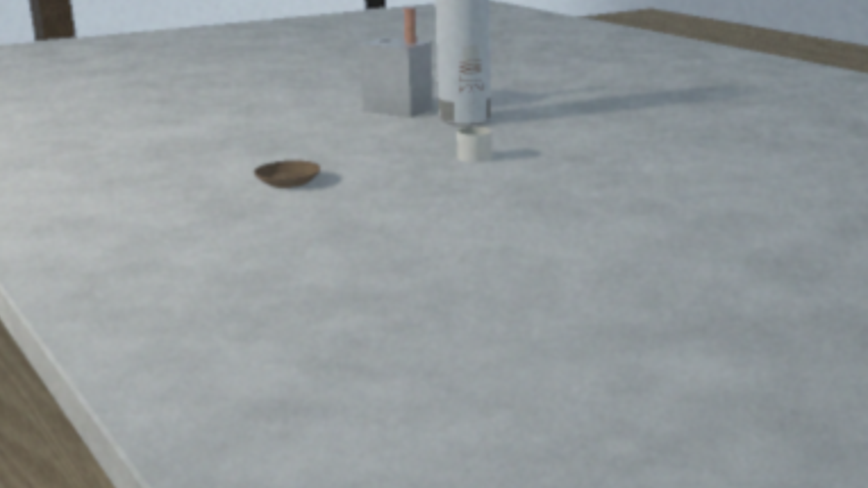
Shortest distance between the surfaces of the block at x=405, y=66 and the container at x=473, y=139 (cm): 15.1 cm
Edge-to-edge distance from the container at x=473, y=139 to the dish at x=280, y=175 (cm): 12.6 cm
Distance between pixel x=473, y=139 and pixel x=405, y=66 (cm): 18.7 cm
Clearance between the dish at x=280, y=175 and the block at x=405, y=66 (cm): 21.0 cm
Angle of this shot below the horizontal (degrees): 20°
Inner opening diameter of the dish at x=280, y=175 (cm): 5.3 cm
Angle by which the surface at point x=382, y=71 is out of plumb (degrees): 0°
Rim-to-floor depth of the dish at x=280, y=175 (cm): 0.8 cm
